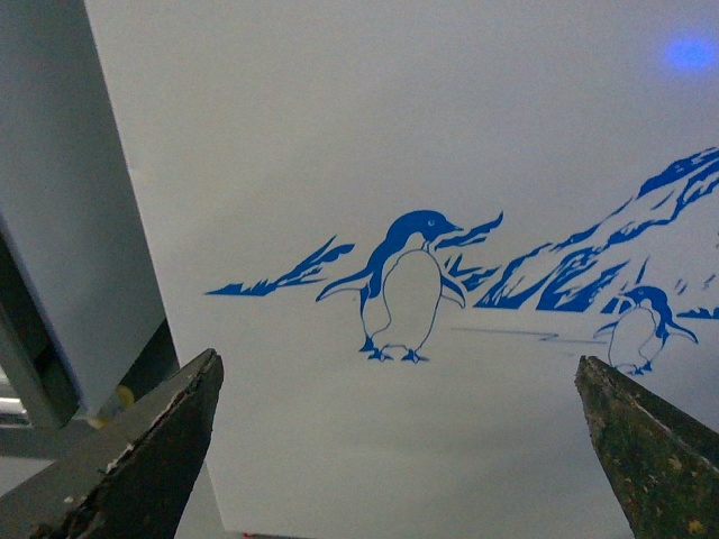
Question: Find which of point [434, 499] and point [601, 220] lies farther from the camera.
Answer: point [434, 499]

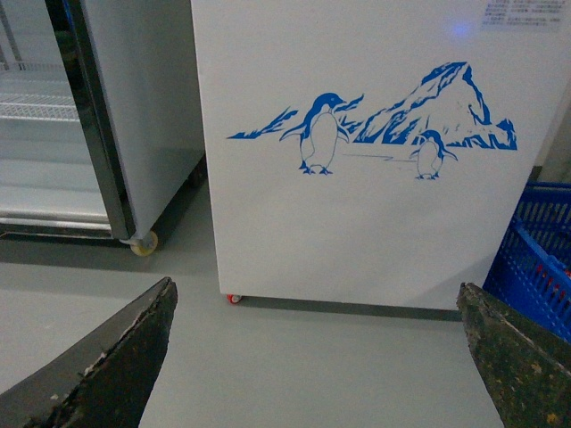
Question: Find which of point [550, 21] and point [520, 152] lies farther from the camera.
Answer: point [520, 152]

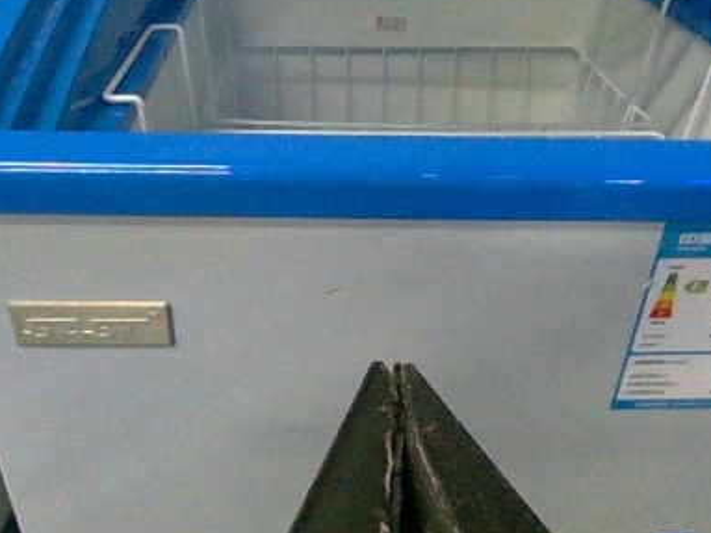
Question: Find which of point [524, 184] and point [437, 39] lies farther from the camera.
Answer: point [437, 39]

